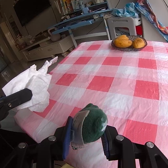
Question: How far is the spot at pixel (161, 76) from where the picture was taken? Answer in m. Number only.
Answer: 0.194

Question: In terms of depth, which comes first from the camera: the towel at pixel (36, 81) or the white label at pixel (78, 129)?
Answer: white label

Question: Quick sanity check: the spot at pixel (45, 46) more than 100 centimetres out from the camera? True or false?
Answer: true

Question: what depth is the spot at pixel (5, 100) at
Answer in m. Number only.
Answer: 0.096

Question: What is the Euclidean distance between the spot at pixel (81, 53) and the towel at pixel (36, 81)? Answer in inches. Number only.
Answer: 12.3

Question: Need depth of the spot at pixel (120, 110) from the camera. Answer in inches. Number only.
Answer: 6.7

